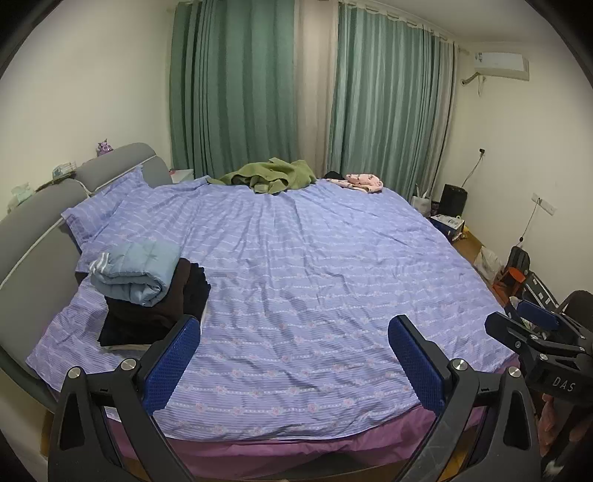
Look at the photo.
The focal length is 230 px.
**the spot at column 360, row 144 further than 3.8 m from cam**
No.

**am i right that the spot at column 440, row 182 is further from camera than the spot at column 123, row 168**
Yes.

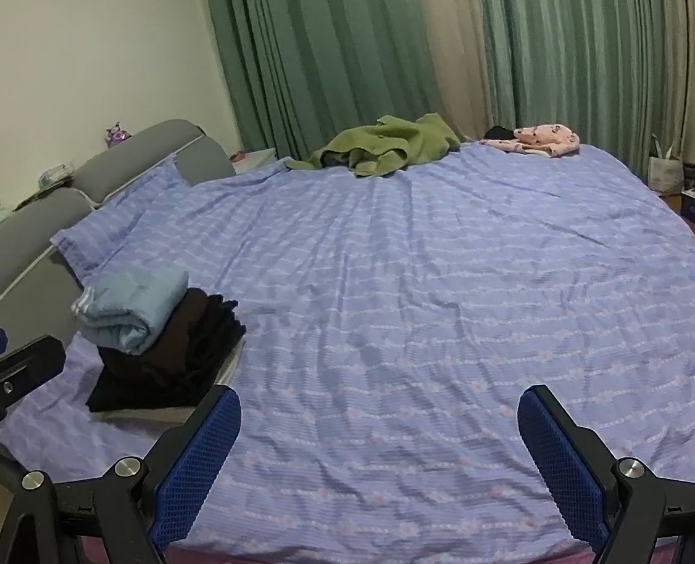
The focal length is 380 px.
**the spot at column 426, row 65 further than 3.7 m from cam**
No.

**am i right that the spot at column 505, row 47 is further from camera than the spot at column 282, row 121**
No.

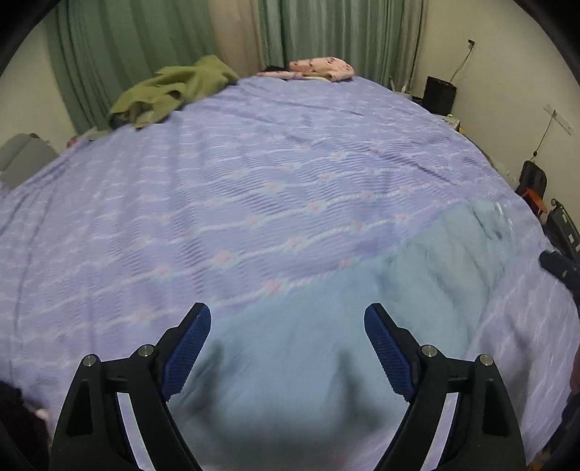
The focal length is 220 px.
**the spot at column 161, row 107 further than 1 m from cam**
No.

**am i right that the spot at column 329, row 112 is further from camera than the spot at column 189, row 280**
Yes.

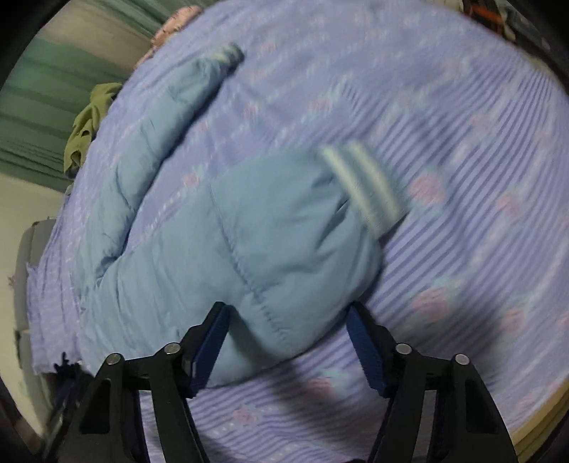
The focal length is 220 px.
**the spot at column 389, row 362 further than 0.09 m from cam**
No.

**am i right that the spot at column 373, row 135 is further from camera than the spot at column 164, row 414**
Yes.

